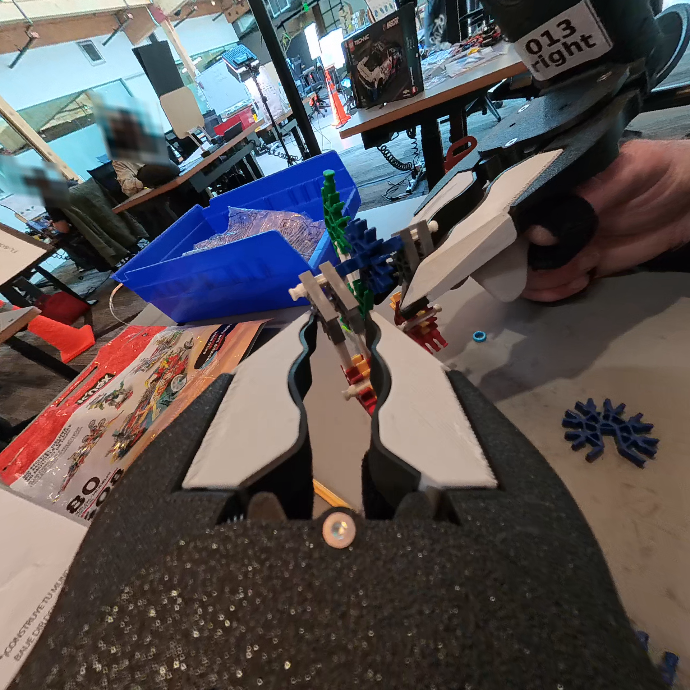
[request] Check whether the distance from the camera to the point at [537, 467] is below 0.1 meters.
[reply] yep
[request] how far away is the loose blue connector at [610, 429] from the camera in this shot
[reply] 0.154 meters or so.
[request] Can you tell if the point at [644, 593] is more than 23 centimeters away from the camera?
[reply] nope
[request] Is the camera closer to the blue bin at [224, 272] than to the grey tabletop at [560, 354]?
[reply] nope
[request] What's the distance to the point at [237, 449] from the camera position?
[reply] Roughly 0.070 meters.
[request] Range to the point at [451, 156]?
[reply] About 1.618 meters.
